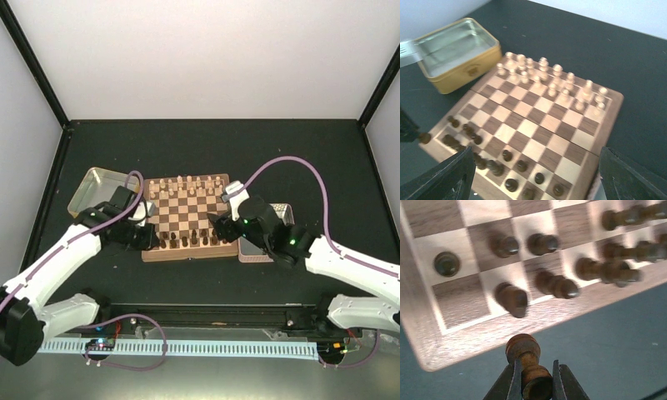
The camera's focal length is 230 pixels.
Measure the spot at 592,248 to the corner square at 459,301, straight line.
10.8 cm.

What's the depth to the corner square at 459,301?
15.0 cm.

In this picture, how far from the camera is the spot at 567,372?
8.0 cm.

Verify: the spot at 660,346 has smaller depth from the camera than the spot at 592,248. True or false?
False.

Estimate the distance that separates the spot at 480,390 and the spot at 567,372.
13.7 cm.

Please tell me the depth of the spot at 439,258 as seen from the camera.
13.3 cm.

